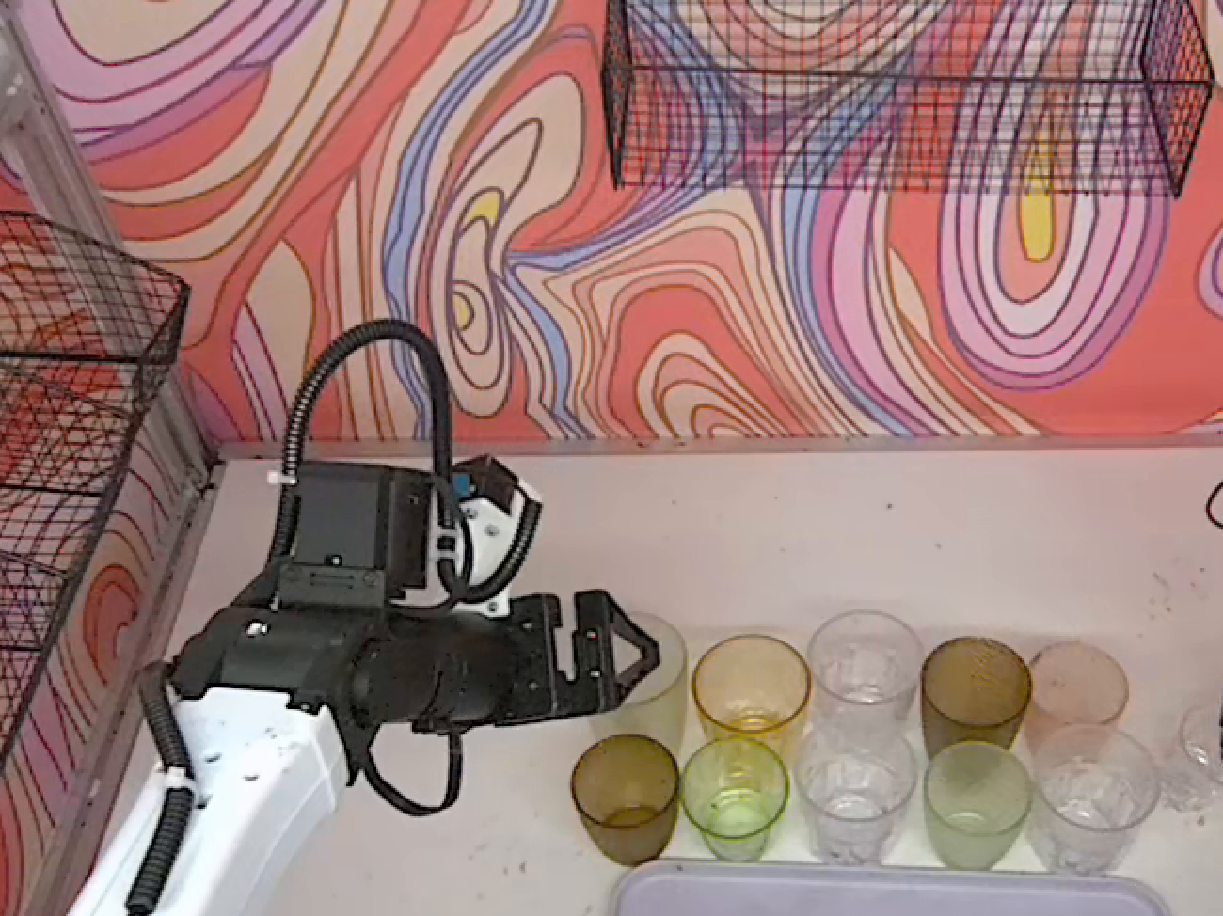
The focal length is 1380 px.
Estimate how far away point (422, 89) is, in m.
1.009
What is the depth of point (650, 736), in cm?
95.3
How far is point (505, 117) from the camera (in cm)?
102.8
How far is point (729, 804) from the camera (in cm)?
99.1
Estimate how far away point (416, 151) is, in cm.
104.7
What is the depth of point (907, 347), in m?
1.198
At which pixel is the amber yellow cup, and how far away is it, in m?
(744, 687), 0.988 m
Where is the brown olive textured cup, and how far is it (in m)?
(973, 685), 0.997 m
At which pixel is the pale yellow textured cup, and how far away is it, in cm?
(663, 708), 94.3 cm
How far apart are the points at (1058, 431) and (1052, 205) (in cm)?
23.6
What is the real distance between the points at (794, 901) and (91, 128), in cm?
76.1
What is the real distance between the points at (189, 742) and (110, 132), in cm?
67.8
